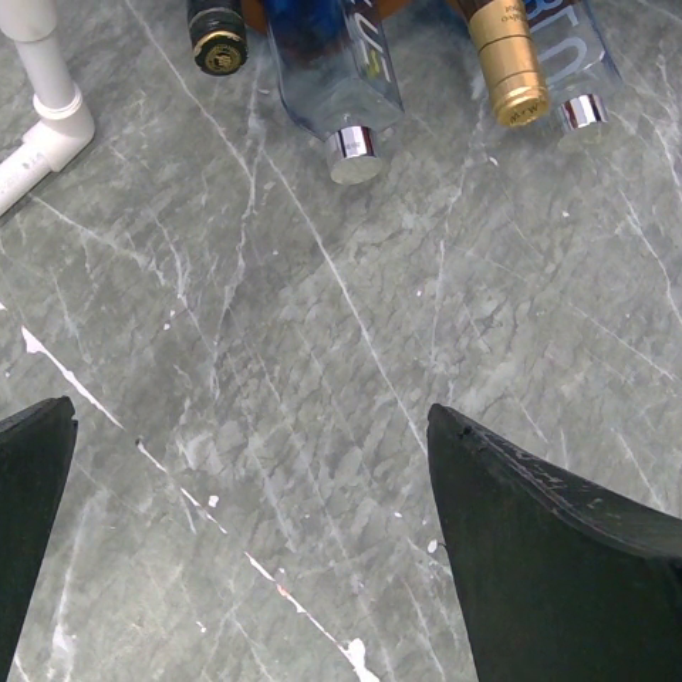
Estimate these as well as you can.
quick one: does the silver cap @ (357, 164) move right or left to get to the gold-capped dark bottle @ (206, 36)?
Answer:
left
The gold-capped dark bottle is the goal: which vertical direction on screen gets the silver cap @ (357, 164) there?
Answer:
up
